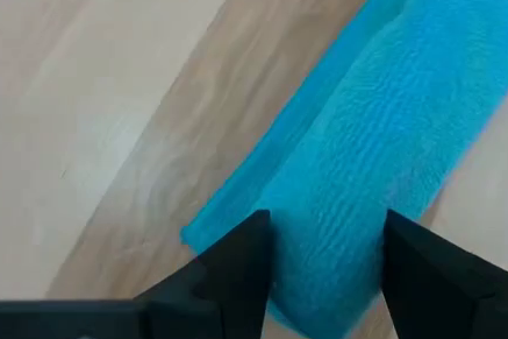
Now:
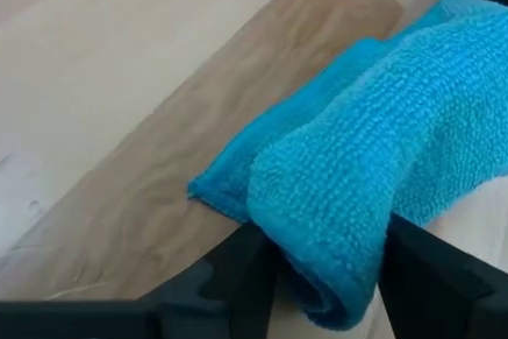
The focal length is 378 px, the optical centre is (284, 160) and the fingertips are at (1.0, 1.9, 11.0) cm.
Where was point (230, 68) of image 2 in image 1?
[219, 45]
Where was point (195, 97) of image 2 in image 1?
[190, 83]
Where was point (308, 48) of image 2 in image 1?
out of view
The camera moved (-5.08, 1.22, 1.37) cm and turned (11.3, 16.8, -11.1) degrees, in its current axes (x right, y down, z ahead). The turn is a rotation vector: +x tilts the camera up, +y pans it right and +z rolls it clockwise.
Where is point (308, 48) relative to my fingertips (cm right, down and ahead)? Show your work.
Match in image 1: out of view, so can't triangulate
Depth by eye ≈ 13.7 cm
Right of the camera = (x − centre x) × depth / focal length = (308 − 284) × 13.7 / 378 = 0.9 cm
Down from the camera = (y − centre y) × depth / focal length = (48 − 160) × 13.7 / 378 = -4.1 cm
From the fingertips = (right, down, depth) − fingertips = (0.9, -4.1, 13.7) − (1.0, 1.9, 11.0) = (-0.1, -6.0, 2.7) cm
If I closed now, would that point be between the fingertips? no
